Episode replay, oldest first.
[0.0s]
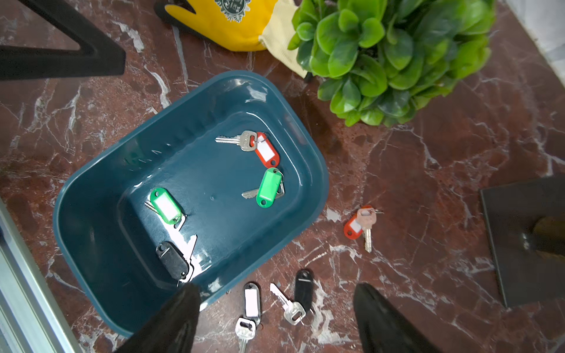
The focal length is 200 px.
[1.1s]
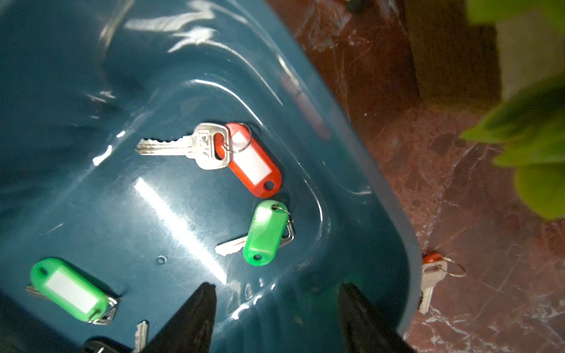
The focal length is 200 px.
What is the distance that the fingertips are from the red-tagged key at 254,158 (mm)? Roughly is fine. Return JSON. {"result_mm": 67}
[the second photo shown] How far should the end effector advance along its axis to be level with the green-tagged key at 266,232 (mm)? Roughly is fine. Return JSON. {"result_mm": 35}
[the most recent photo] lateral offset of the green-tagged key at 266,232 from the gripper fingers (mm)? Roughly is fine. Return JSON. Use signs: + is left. {"left_mm": 7}
